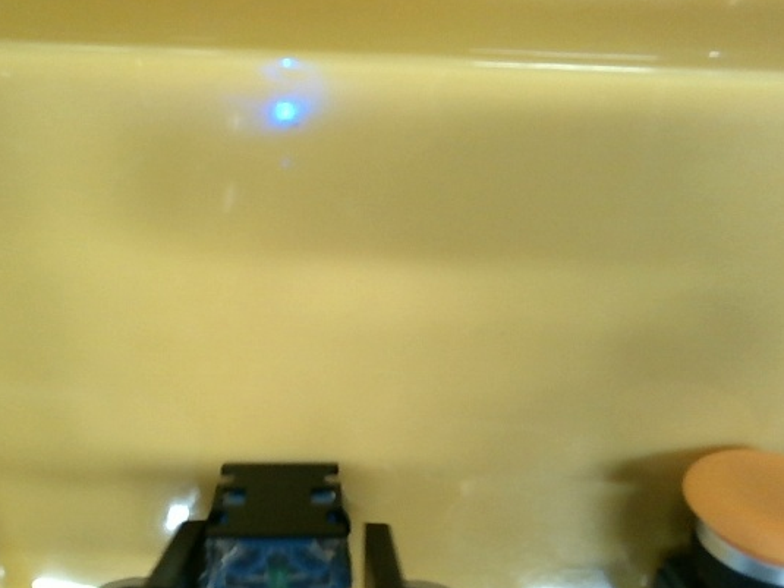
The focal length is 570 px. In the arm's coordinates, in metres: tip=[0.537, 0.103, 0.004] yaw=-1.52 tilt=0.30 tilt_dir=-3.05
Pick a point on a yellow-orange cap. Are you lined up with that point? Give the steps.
Yellow-orange cap: at (737, 490)
Going straight down, the gripper lands at: (288, 556)
Offset right in the picture ≈ 0.120 m
Offset up in the picture ≈ 0.025 m
Picture right, in the arm's axes = (cos(yaw), sin(yaw)) = (cos(-1.52), sin(-1.52)) = (0.051, -0.999)
Picture up, in the arm's axes = (-sin(yaw), cos(yaw)) = (0.999, 0.051)
Move = offset right * picture right + offset up * picture up = 0.120 * (0.051, -0.999) + 0.025 * (0.999, 0.051) = (0.031, -0.119) m
Target = tip + move = (0.537, 0.103) + (0.031, -0.119) = (0.568, -0.016) m
Distance to move = sqrt(0.031^2 + (-0.119)^2) = 0.123 m
Lined up (within 0.02 m)? 0.123 >= 0.02, so no
